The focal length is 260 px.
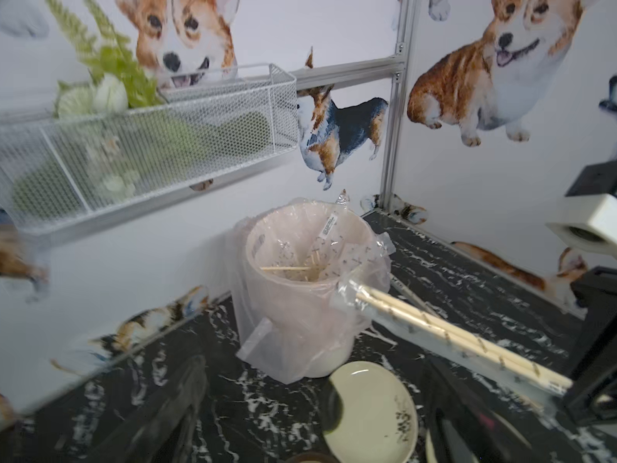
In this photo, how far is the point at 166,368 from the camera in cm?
51.3

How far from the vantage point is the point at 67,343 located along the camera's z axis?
492mm

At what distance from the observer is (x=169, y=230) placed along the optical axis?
1.731 ft

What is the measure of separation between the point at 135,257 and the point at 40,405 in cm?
29.6

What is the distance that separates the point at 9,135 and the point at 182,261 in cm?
35.1

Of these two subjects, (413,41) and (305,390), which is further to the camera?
(413,41)

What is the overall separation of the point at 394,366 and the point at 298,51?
2.014ft

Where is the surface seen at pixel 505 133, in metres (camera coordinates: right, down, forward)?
(0.455, -0.211, 0.581)

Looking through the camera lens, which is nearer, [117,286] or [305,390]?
[305,390]

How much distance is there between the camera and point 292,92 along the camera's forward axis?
418mm

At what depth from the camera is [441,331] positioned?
163 mm

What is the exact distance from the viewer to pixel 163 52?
1.315 feet

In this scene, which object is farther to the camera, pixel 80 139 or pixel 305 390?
pixel 305 390

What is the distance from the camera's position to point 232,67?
0.47 m

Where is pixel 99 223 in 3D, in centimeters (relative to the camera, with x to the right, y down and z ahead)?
(-35.6, -1.2, 45.0)

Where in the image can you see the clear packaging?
(346, 297)

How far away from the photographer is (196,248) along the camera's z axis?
1.905 feet

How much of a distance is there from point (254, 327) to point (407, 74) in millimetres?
733
